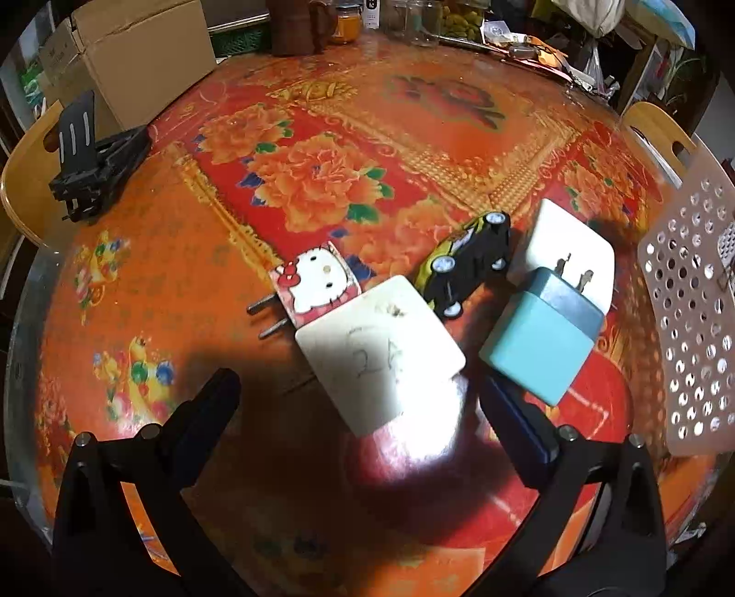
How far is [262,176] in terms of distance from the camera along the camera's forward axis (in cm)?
17.9

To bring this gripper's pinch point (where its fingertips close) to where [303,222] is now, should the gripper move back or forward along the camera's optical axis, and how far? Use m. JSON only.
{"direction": "forward", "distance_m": 0.030}

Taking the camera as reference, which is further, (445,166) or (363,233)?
(445,166)

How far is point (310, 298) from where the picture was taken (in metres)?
0.104

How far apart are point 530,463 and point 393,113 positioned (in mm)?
261

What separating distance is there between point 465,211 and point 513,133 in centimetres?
14.1

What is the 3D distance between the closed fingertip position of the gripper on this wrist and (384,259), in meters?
0.056

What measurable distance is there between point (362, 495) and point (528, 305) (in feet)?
0.346

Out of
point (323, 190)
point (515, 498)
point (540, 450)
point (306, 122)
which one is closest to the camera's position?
point (540, 450)

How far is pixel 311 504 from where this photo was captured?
0.319 ft

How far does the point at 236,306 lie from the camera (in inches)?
5.40

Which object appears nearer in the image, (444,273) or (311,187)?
(444,273)

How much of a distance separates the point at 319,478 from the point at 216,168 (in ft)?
0.708

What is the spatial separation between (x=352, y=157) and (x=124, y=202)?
0.202 meters

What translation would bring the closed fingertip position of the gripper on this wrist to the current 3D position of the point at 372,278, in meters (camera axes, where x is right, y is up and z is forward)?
(0.007, 0.040, 0.014)

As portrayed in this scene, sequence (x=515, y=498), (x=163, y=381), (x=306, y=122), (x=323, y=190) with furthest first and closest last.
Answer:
(x=306, y=122) > (x=323, y=190) > (x=163, y=381) > (x=515, y=498)

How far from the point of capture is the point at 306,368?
125mm

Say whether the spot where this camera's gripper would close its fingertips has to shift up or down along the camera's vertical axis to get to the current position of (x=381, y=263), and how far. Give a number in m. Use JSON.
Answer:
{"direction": "up", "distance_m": 0.049}

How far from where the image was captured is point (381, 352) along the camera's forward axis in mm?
98

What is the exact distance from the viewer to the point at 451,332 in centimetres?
13.2

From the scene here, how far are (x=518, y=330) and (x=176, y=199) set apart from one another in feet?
0.749

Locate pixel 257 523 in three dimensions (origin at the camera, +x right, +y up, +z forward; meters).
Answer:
(-0.047, -0.107, 0.090)

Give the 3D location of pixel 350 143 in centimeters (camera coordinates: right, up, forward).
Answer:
(-0.7, 11.1, 19.4)

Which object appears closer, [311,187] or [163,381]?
[163,381]

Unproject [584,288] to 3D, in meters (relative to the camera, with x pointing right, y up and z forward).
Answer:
(0.100, 0.001, 0.098)

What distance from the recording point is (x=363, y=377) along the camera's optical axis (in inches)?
3.71

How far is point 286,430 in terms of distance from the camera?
112 mm
